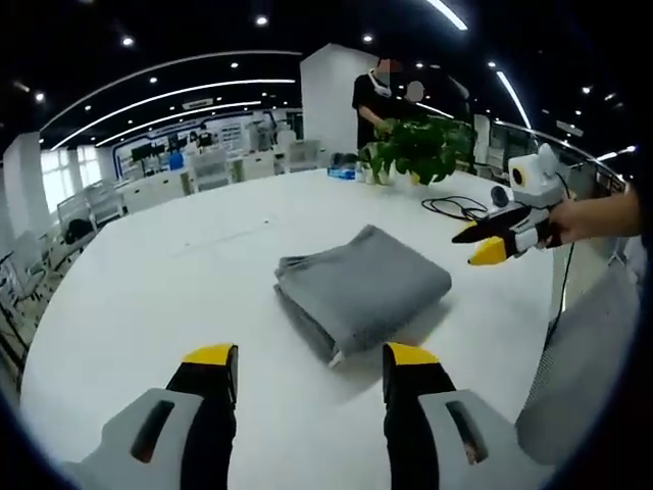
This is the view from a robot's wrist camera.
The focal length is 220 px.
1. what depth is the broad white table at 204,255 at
390 millimetres
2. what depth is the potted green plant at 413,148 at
604 millimetres
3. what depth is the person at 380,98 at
1341 millimetres
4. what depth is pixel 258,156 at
2504 millimetres
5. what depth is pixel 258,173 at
2567 millimetres
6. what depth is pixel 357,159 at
840 millimetres
